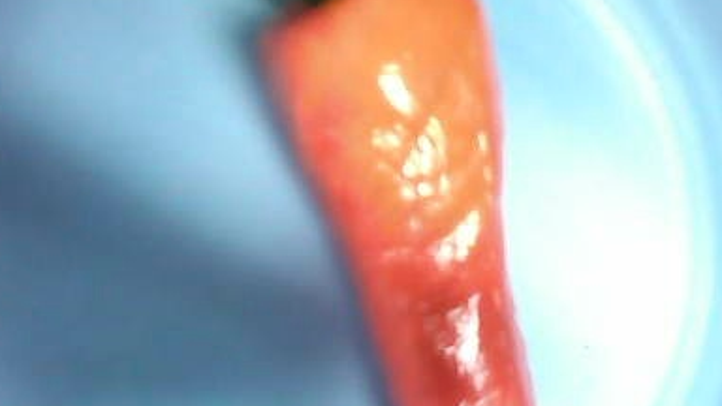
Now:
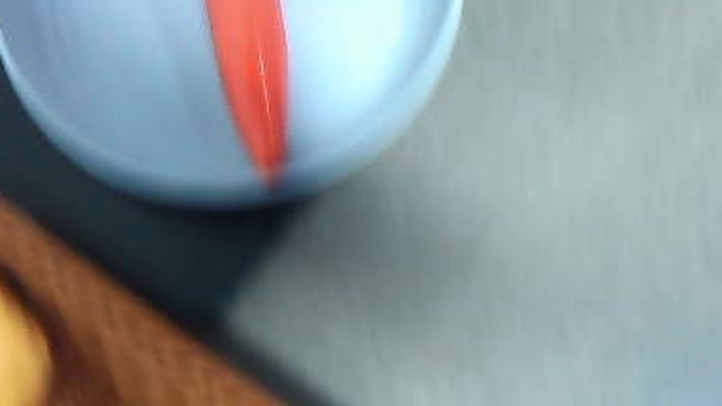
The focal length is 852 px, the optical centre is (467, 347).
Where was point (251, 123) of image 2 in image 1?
out of view
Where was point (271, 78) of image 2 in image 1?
out of view
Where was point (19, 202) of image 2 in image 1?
out of view
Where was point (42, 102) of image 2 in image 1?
out of view
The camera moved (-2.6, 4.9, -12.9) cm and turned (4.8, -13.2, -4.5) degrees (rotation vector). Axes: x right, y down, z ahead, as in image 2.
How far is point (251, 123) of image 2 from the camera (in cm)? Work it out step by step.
Match in image 1: out of view, so can't triangulate
Depth by eye ~ 35.5 cm
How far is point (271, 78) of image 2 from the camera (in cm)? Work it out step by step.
Match in image 1: out of view, so can't triangulate
Depth by eye ~ 35.6 cm
